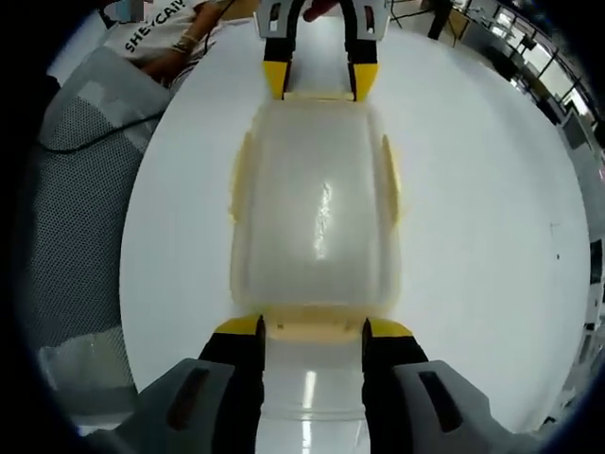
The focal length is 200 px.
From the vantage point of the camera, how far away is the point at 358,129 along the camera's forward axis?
15.2 centimetres

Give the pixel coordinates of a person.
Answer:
(161,38)

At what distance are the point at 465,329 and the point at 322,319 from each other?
0.416ft

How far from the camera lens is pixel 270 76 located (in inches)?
5.06

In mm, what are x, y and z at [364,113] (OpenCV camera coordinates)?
(51, -108, 157)

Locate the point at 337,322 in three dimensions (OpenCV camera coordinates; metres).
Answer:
(0.017, 0.057, 0.115)

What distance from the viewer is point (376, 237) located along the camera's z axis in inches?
5.15

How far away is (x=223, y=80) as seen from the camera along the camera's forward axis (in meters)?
0.178

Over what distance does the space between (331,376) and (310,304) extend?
0.058 metres

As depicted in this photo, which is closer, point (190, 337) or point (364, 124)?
point (190, 337)

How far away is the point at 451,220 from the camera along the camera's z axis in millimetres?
135

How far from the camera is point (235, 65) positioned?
18.6cm

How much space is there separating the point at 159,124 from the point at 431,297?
33.2 cm

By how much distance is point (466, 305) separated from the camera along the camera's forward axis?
4.70 inches

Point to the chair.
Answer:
(76, 189)

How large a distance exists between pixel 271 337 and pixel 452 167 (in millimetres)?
205

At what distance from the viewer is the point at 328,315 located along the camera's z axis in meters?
0.119

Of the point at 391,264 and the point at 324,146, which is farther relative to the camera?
the point at 324,146
